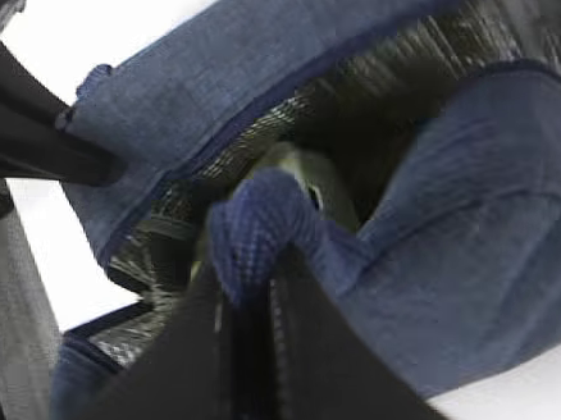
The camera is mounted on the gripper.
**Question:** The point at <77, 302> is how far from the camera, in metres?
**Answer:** Maybe 0.528 m.

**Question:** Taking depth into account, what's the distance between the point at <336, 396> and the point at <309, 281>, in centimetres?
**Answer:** I get 3.0 cm.

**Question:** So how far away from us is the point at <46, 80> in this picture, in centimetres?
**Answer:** It's 63.5 cm away.

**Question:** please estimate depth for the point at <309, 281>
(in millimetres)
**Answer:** About 102 mm.

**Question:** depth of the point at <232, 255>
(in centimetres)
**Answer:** The point at <232, 255> sits about 10.7 cm away.

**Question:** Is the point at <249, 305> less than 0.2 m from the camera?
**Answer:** yes

